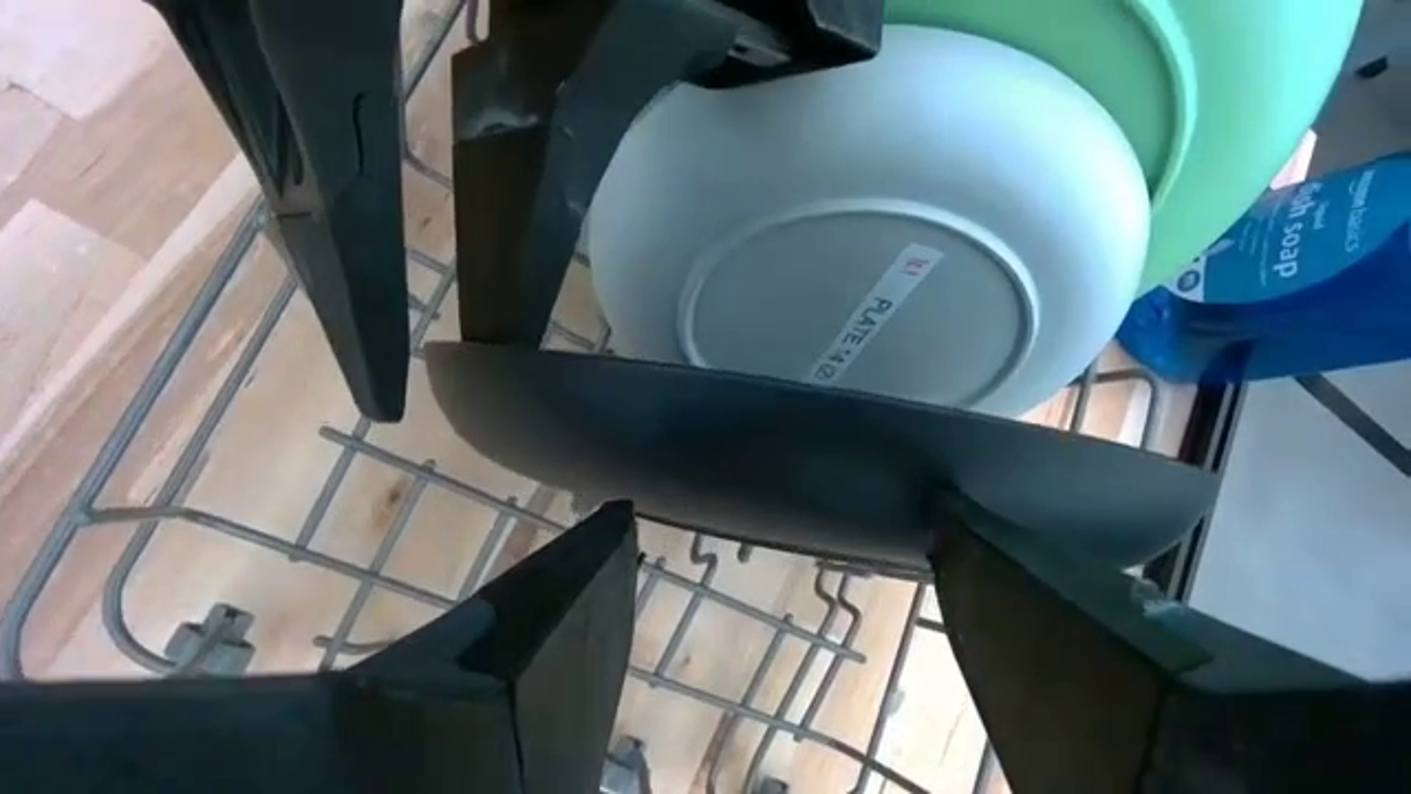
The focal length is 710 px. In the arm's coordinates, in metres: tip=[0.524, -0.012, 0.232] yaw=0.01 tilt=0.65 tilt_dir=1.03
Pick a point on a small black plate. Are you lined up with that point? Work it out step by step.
Small black plate: pixel (838, 451)
Going straight down, the gripper lands at: (772, 523)
Error right in the image ~ 0.006 m
Error up in the image ~ 0.010 m
Image right, in the arm's axes = (cos(yaw), sin(yaw)) = (cos(0.01), sin(0.01)) = (1.000, 0.010)
Image up, in the arm's axes = (-sin(yaw), cos(yaw)) = (-0.010, 1.000)
Move = error right * image right + error up * image up = 0.006 * (1.000, 0.010) + 0.010 * (-0.010, 1.000) = (0.006, 0.010) m
New position = tip + move = (0.524, -0.012) + (0.006, 0.010) = (0.530, -0.002) m
Length of the move = sqrt(0.006**2 + 0.010**2) = 0.012 m
Lined up (within 0.02 m)? 0.012 < 0.02, so yes
